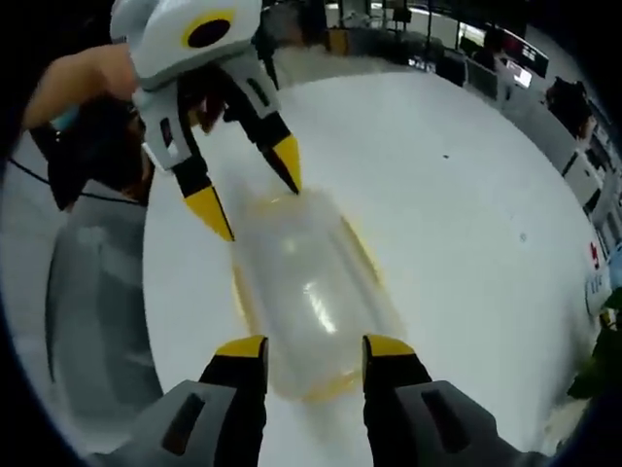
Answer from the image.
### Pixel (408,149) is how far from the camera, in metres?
Roughly 0.327 metres.

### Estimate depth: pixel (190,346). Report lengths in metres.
It's about 0.200 metres away.

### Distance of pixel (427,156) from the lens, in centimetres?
Estimated at 31.6 centimetres.

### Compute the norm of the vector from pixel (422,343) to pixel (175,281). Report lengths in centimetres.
Best guess: 33.1 centimetres.

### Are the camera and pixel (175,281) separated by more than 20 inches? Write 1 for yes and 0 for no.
0

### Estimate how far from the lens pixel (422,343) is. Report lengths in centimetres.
18.2 centimetres, roughly.

